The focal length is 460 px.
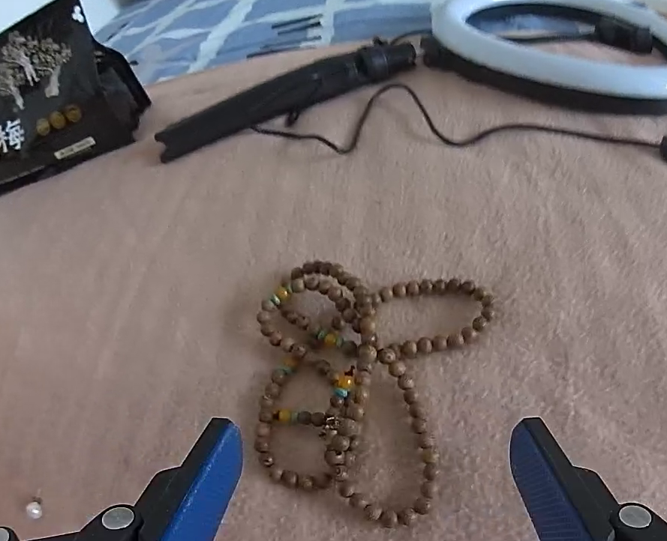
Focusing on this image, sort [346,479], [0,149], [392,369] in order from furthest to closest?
[0,149] > [392,369] > [346,479]

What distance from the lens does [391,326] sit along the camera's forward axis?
0.660ft

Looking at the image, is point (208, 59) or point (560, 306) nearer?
point (560, 306)

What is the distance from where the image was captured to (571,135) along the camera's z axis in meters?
0.258

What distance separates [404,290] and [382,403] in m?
0.055

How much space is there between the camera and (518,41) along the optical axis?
13.51 inches

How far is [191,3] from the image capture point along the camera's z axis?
0.707 meters

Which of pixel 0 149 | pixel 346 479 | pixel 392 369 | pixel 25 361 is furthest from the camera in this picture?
pixel 0 149

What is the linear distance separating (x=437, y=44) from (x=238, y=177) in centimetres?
18.7

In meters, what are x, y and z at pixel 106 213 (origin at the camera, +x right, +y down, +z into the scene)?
(-0.171, -0.045, 0.315)

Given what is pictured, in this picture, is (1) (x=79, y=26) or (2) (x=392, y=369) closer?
(2) (x=392, y=369)

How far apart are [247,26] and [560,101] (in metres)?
0.430

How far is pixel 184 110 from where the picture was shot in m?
0.380

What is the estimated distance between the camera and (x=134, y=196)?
318mm

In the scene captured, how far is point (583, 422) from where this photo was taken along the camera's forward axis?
5.98 inches

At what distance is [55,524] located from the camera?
6.75 inches

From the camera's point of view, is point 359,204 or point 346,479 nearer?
point 346,479

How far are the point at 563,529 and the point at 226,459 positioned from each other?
78 millimetres

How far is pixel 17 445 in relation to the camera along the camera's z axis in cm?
20.5

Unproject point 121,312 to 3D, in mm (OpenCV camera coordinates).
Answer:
(-123, 22, 247)

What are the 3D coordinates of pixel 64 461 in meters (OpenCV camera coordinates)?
(-0.140, 0.094, 0.193)

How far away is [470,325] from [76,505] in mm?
204

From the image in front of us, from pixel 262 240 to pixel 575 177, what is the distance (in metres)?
0.181
